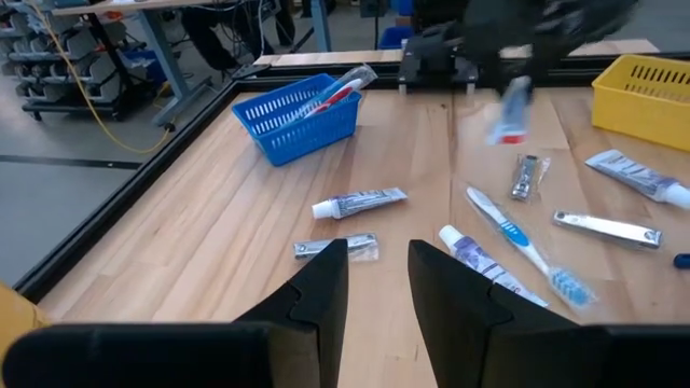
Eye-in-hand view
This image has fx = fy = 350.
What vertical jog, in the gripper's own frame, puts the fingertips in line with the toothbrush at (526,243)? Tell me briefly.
The gripper should go 9.3 centimeters down.

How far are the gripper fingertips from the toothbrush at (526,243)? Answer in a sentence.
The straight-line distance between the gripper tips and the toothbrush at (526,243) is 26.0 centimeters.

